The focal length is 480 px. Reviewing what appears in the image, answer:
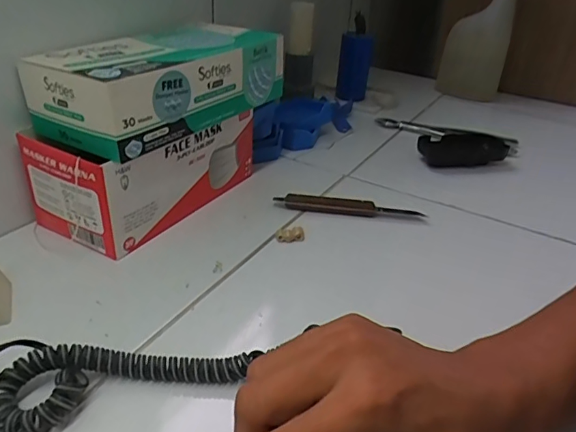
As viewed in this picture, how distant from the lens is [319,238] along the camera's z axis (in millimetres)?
497

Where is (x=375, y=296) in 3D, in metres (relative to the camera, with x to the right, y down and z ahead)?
(0.098, 0.090, 0.538)

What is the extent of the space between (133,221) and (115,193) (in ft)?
0.107

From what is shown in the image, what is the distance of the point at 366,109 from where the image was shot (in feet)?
2.510

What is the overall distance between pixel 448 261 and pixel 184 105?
30.8 cm

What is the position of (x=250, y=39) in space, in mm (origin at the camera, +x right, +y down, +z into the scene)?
(-36, -168, 459)

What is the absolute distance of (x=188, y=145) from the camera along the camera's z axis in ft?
1.390

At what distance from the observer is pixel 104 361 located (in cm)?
28.8

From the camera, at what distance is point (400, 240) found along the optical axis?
0.485 m

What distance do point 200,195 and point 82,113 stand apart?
14.7cm

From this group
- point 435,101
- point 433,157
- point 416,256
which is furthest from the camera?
point 435,101

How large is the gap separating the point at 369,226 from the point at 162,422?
0.909 ft

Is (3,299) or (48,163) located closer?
(3,299)

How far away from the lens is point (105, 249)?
39.1cm

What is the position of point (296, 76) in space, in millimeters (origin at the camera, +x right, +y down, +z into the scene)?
(12, -201, 693)

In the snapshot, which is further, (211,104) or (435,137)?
(435,137)

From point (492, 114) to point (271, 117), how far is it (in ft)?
1.424

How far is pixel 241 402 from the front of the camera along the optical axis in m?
0.221

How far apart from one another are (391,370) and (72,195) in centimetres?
28.8

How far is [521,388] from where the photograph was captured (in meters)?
0.237

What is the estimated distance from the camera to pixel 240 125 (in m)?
0.494

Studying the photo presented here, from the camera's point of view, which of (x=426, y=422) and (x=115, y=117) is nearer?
(x=426, y=422)

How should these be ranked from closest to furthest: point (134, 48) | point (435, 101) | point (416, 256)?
point (134, 48) → point (416, 256) → point (435, 101)
